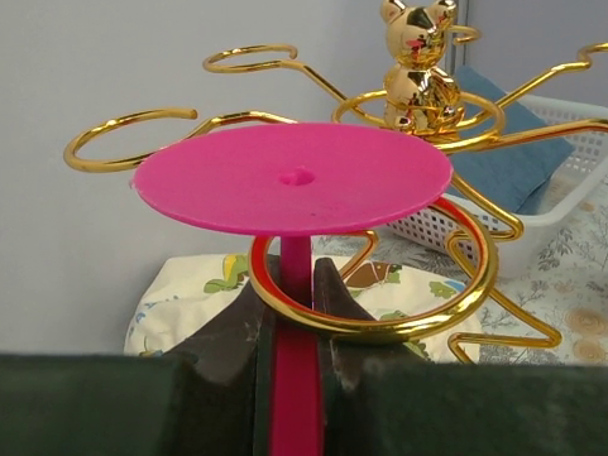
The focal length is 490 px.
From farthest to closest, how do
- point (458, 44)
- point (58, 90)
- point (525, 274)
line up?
point (458, 44) > point (525, 274) > point (58, 90)

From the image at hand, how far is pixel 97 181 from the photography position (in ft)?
1.47

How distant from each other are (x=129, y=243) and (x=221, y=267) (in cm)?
9.6

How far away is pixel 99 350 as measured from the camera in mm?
506

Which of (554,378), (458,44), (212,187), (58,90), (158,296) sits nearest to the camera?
(554,378)

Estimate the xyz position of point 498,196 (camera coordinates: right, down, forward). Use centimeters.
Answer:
(24.3, -4.0, 61.1)

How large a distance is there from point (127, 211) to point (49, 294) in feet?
0.33

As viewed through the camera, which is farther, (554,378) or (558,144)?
(558,144)

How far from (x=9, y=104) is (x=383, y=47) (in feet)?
1.71

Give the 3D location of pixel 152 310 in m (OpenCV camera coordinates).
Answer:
(-0.142, 0.077, 0.464)

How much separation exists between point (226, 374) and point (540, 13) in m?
0.88

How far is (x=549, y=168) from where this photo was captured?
2.110 ft

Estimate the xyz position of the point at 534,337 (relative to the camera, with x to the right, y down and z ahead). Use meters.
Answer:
(0.217, 0.104, 0.465)

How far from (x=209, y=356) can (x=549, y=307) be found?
1.654 ft

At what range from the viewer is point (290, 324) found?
0.10m

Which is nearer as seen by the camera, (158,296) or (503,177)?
(158,296)

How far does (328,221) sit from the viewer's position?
97 millimetres

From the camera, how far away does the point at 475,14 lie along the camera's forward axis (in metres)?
0.83

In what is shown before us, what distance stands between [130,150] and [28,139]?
9.2cm

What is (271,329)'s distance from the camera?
3.87 inches

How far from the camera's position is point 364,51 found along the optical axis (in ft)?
2.26

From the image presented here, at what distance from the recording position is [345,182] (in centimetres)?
11.5

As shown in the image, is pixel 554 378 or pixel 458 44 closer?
pixel 554 378
